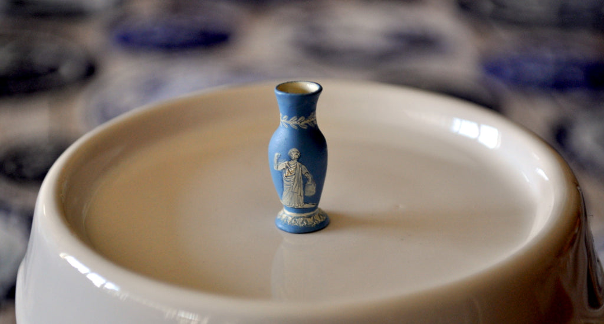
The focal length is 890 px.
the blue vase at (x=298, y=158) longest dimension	0.019 m
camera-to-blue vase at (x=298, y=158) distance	0.111 m
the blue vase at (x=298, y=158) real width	0.007 m
